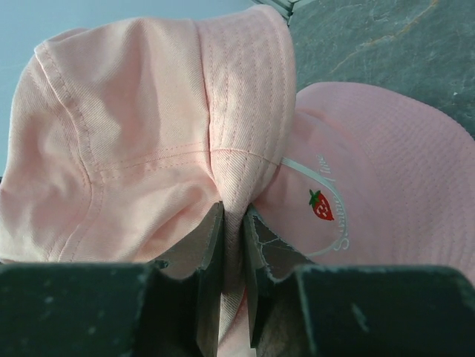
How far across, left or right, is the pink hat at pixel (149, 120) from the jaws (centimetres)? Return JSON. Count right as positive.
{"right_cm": -4.5}

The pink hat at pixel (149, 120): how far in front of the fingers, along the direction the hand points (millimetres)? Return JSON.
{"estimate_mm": 41}

